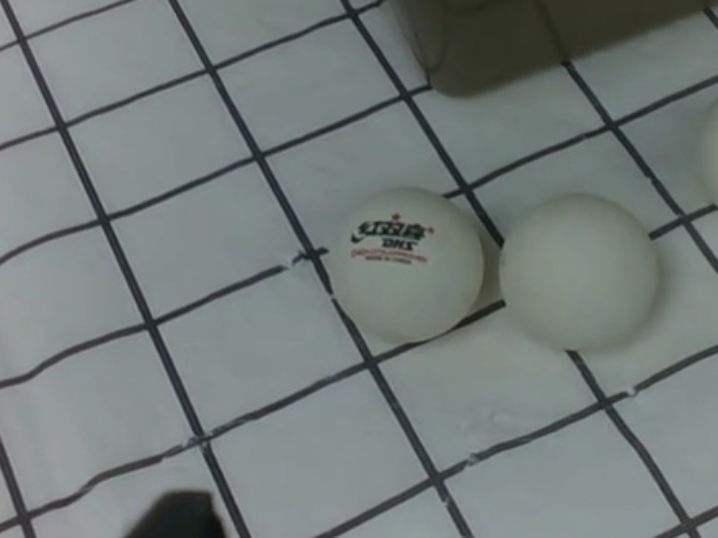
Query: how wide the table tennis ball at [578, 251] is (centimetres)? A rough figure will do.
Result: 4 cm.
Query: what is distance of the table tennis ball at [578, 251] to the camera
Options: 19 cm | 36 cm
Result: 36 cm
